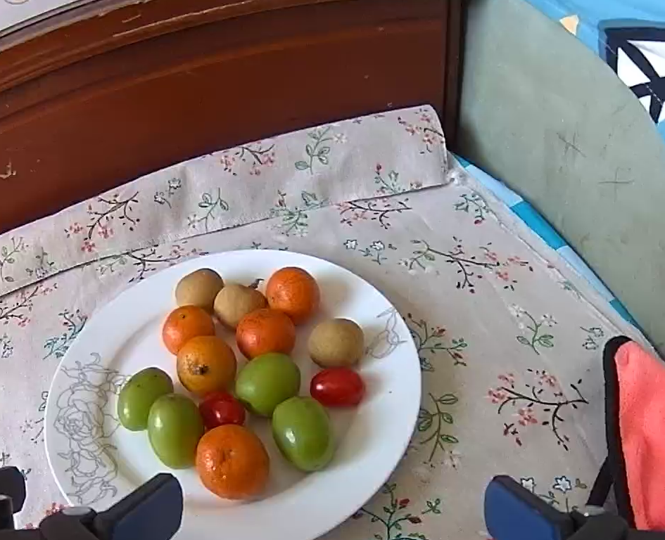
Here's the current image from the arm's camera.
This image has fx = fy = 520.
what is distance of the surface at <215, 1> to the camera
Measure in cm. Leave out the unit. 32.1
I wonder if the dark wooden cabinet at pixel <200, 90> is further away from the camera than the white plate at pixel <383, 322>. Yes
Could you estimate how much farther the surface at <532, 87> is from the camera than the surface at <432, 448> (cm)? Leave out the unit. 11.9
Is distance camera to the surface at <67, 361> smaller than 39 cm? Yes
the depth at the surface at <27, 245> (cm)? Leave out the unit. 35.6
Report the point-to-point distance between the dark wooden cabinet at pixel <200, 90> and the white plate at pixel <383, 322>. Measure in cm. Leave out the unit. 22.6
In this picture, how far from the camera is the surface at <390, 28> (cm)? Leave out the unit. 39.2
